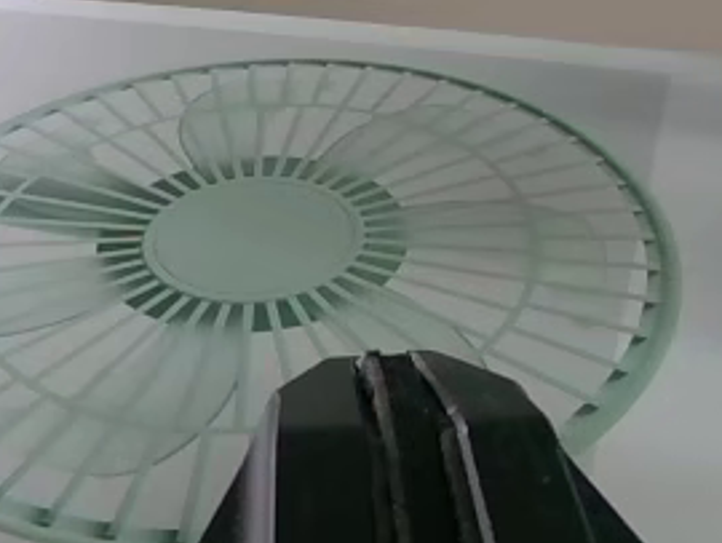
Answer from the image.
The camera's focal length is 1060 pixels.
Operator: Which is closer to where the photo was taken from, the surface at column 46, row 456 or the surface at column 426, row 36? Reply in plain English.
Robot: Looking at the surface at column 46, row 456 and the surface at column 426, row 36, what sits nearer the lens is the surface at column 46, row 456.
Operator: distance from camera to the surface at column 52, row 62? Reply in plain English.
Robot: The surface at column 52, row 62 appears at a camera distance of 19.2cm.
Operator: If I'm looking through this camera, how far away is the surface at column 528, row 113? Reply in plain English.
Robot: From the lens, the surface at column 528, row 113 is about 16.9cm away.
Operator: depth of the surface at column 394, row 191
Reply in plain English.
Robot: The distance from the camera to the surface at column 394, row 191 comes out to 15.2cm.
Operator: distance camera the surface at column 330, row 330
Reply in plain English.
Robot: Along the camera's viewing axis, the surface at column 330, row 330 is 12.6cm out.
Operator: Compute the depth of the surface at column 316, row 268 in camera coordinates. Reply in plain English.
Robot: From the lens, the surface at column 316, row 268 is about 13.7cm away.
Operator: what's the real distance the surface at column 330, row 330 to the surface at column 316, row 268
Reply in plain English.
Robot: The straight-line distance between the surface at column 330, row 330 and the surface at column 316, row 268 is 1.3cm.
